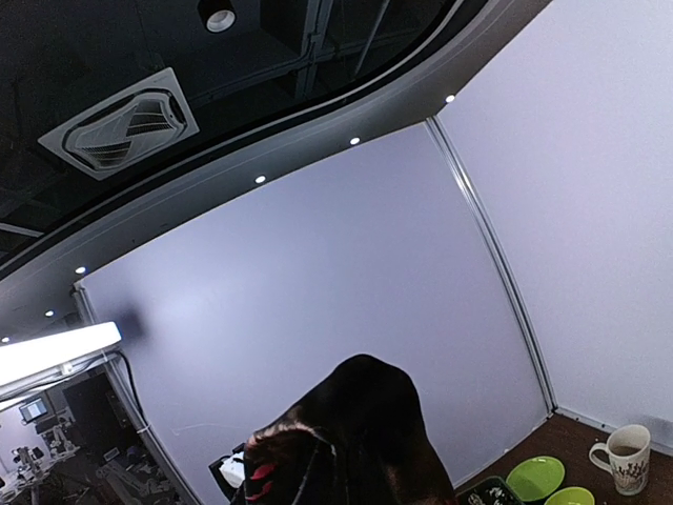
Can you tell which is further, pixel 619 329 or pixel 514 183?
pixel 514 183

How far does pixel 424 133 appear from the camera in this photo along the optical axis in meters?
0.923

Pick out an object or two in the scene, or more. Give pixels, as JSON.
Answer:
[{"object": "mug", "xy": [628, 452]}]

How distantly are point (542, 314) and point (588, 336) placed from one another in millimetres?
161

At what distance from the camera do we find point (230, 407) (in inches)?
30.20

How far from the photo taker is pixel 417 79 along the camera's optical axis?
2.838 meters

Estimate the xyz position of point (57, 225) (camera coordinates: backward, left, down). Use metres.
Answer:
(-2.375, 2.434, -0.210)

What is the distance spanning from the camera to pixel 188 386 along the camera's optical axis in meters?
0.754

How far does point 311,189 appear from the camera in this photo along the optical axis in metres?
0.851

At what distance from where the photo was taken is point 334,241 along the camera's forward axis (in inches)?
33.43

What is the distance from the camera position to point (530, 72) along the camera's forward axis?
0.572 m

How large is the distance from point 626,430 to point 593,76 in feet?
2.235

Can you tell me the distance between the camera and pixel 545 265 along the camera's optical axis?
776 mm

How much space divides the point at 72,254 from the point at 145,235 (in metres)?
0.798

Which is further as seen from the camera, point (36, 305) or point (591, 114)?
point (36, 305)

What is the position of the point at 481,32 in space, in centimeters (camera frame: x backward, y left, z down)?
(-247.9, -117.9, -184.7)

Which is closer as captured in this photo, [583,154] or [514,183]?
[583,154]

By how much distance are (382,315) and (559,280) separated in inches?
17.54
